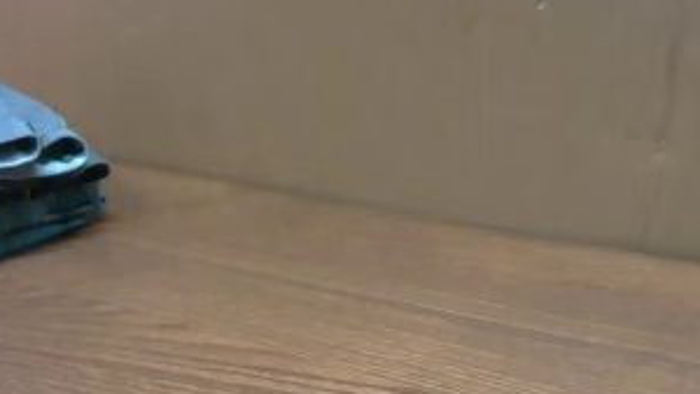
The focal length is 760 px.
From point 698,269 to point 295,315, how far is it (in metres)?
0.319

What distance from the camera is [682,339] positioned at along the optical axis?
47.8cm

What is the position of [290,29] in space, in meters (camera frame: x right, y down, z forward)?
(-0.051, -0.150, 0.706)

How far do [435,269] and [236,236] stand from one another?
0.612ft

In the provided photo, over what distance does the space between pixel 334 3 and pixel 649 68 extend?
271 mm

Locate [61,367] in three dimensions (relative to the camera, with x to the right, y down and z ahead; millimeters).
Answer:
(-181, 109, 493)

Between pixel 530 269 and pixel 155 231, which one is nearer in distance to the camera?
pixel 530 269

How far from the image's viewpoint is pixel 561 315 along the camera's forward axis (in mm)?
518

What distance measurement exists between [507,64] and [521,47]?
18mm

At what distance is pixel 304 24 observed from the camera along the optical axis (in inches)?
27.32

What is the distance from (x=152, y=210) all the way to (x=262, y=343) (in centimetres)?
29.1

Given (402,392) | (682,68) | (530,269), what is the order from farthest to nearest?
1. (530,269)
2. (682,68)
3. (402,392)

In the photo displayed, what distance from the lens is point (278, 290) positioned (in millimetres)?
581

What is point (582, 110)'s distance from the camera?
0.590 metres

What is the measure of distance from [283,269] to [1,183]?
226mm

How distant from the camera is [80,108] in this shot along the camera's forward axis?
0.911 meters

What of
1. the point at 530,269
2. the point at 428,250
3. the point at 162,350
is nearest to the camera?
the point at 162,350

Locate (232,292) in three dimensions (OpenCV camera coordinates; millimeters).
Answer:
(-87, 73, 581)

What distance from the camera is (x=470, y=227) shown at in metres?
0.680

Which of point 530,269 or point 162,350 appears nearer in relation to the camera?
point 162,350

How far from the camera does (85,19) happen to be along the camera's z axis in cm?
84.8

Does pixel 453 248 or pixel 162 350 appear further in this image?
pixel 453 248

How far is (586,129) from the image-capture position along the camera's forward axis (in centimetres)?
59.4
